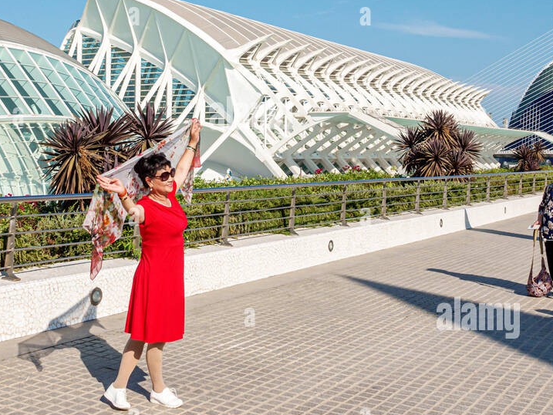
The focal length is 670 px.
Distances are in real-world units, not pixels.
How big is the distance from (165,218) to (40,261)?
10.7 ft

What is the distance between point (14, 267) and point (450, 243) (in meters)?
10.2

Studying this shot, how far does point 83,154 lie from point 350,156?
26275 mm

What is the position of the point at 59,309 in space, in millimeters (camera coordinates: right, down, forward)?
(-2156, 1007, 6654)

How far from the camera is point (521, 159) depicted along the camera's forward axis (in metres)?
39.6

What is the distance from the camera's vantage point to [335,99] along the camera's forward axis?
3996 centimetres

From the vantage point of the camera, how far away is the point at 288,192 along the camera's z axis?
13.8 metres

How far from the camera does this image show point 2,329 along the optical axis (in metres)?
6.13

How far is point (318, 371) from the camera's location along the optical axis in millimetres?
5725

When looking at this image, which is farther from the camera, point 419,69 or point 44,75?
point 419,69

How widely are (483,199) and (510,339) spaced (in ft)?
51.2

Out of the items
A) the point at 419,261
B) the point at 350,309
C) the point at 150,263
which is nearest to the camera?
the point at 150,263

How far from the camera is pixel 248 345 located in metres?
6.39

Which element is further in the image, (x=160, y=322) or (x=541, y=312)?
(x=541, y=312)

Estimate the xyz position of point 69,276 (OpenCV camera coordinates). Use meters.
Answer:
(-2.09, 0.69, 6.74)

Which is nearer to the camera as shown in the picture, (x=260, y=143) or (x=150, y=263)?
(x=150, y=263)

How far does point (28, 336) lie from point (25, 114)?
44.7ft

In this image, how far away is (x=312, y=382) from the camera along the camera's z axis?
17.8ft

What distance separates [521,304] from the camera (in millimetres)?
8698

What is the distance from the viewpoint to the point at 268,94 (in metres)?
35.0

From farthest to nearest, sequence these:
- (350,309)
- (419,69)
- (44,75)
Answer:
(419,69) → (44,75) → (350,309)

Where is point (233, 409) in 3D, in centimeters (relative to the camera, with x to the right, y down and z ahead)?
(-30, 139, 474)

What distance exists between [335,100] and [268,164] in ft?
25.9
